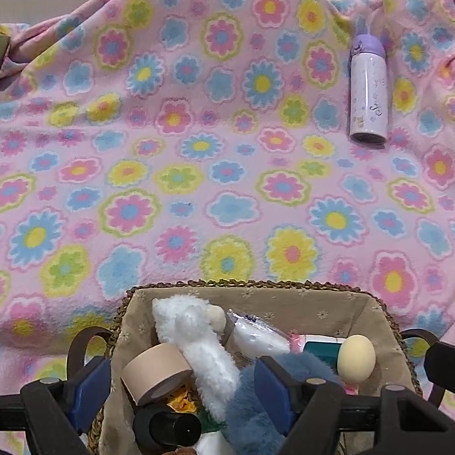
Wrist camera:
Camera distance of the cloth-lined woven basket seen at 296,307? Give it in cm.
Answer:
31 cm.
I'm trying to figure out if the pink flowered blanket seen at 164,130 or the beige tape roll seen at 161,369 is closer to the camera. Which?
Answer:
The beige tape roll.
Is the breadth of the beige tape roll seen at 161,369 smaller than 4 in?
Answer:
Yes.
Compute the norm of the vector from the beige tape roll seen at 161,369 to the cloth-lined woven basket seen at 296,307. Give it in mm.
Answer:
140 mm.
